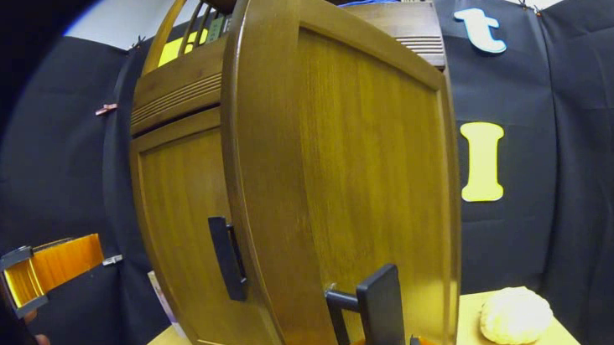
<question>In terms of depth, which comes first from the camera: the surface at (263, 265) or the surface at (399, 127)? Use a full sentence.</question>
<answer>Looking at the surface at (263, 265) and the surface at (399, 127), the camera sits closer to the surface at (263, 265).</answer>
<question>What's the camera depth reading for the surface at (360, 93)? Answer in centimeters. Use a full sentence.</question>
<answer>The depth at the surface at (360, 93) is 18.8 centimeters.</answer>
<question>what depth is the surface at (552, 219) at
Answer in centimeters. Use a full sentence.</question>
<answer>The surface at (552, 219) is at a depth of 75.3 centimeters.</answer>
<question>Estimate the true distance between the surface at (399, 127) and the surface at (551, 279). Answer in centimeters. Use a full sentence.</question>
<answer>The surface at (551, 279) lies at a distance from the surface at (399, 127) of about 118.7 centimeters.</answer>
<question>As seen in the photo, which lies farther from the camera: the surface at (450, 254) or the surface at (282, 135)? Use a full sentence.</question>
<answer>Of the pair the surface at (450, 254) and the surface at (282, 135), the one farther out is the surface at (450, 254).</answer>
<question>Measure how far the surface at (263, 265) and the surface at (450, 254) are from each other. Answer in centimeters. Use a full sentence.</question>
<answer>The surface at (263, 265) and the surface at (450, 254) are 28.1 centimeters apart.</answer>
